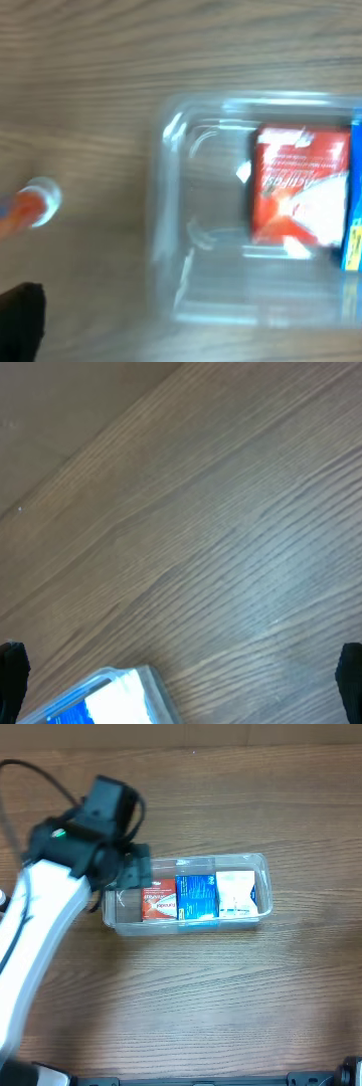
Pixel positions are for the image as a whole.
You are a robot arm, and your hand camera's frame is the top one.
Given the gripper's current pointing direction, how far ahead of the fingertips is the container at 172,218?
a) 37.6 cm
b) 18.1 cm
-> b)
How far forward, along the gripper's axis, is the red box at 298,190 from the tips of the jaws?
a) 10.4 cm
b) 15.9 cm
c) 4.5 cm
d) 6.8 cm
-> b)
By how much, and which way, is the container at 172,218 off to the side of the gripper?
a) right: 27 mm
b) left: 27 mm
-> b)
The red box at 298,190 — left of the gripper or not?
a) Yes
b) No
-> b)
